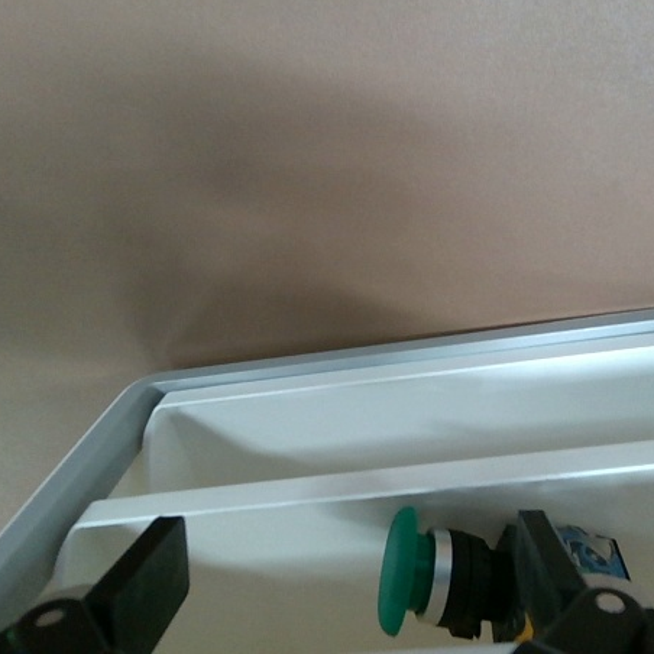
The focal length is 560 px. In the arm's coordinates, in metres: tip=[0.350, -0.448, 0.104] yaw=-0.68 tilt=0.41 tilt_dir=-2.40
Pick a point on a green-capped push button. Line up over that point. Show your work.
Green-capped push button: at (407, 573)
Where the gripper would land: (380, 347)
Gap right in the picture ~ 0.015 m
Gap up in the picture ~ -0.017 m
Picture right, in the arm's axes = (cos(yaw), sin(yaw)) = (cos(-0.68), sin(-0.68)) = (0.778, -0.629)
Picture up, in the arm's axes = (-sin(yaw), cos(yaw)) = (0.629, 0.778)
Move = gap right * picture right + gap up * picture up = 0.015 * (0.778, -0.629) + (-0.017) * (0.629, 0.778) = (0.001, -0.023) m
New position = tip + move = (0.350, -0.448) + (0.001, -0.023) = (0.351, -0.471) m
Length of the move = sqrt(0.001**2 + (-0.023)**2) = 0.023 m
Lined up to begin with (within 0.02 m)? 0.023 >= 0.02, so no
